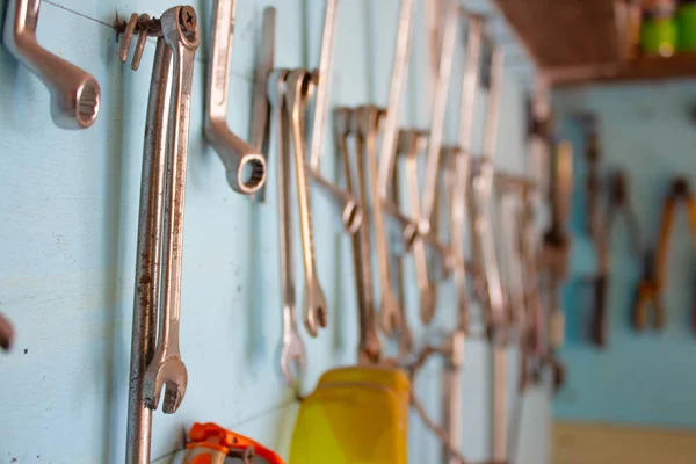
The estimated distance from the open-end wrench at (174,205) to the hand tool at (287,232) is 149 mm.
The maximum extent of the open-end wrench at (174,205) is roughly 212 mm.
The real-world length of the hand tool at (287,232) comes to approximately 201 mm.
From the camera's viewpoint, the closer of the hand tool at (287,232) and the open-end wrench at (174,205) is the open-end wrench.
